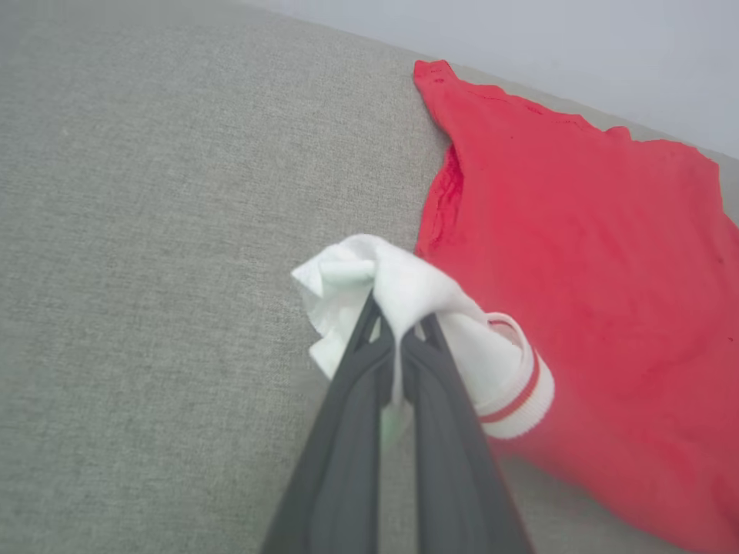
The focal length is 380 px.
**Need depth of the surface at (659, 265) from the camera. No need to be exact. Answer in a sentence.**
The surface at (659, 265) lies at roughly 266 mm from the camera.

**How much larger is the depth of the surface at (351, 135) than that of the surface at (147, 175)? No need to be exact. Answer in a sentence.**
How much farther the surface at (351, 135) is than the surface at (147, 175) from the camera: 53 mm.

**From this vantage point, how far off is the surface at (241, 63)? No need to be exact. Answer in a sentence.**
From the lens, the surface at (241, 63) is about 307 mm away.

